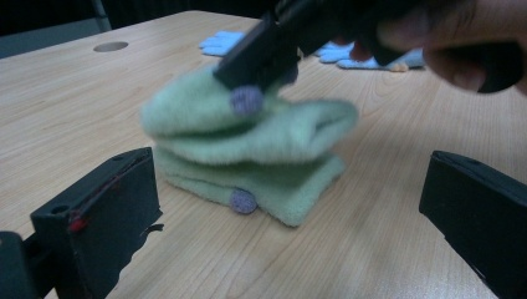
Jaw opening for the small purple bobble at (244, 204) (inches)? 0.6
